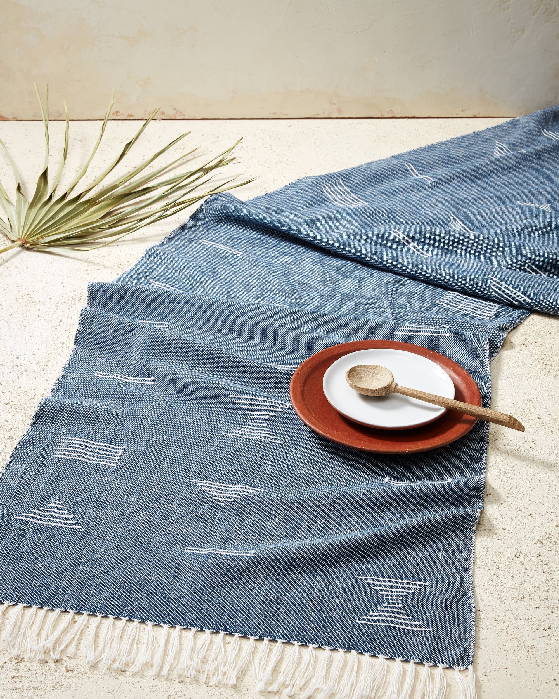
<question>The spoon handle at pixel column 462, row 407 to the spoon bowl at pixel column 370, row 379, how far? Round it. Write numbers in words.</question>
<answer>Four inches.</answer>
<question>From the camera, how far is the white ceramic plate at pixel column 390, row 403? Round it. Write numbers in words.</question>
<answer>Thirty-five inches.</answer>
<question>what is distance of the terracotta plate at pixel column 372, row 436 to the camera
Round it. Write numbers in words.</question>
<answer>Thirty-four inches.</answer>
<question>At what distance from the camera does the wooden spoon at pixel column 387, row 385 appear? Round it. Write numbers in words.</question>
<answer>Thirty-five inches.</answer>
<question>What's the depth of the spoon bowl at pixel column 370, row 379 in this frame? Round it. Write numbers in words.</question>
<answer>Thirty-five inches.</answer>
<question>In this image, which is closer: the spoon handle at pixel column 462, row 407 or the spot at pixel column 345, row 296?</question>
<answer>The spoon handle at pixel column 462, row 407.</answer>
<question>What is the distance between the camera and the spot at pixel column 274, row 598? Round it. Write numbers in words.</question>
<answer>Thirty-one inches.</answer>
